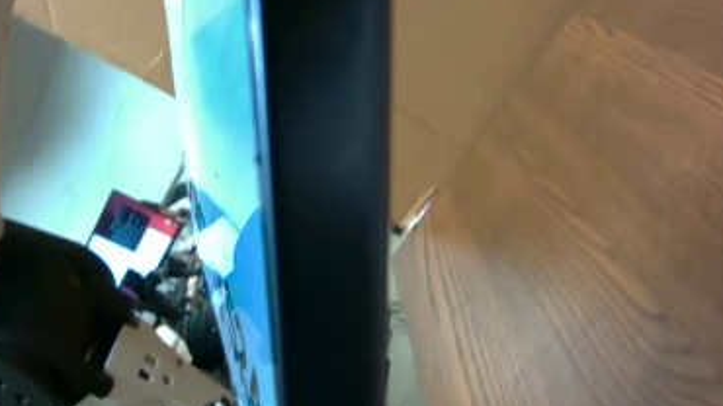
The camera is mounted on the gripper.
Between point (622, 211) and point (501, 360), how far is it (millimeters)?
178 mm
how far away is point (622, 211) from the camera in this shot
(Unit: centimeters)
59.3 cm
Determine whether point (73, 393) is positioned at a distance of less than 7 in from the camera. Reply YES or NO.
NO
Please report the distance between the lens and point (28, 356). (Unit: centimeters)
29.3 cm
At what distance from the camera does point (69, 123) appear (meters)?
3.733 m
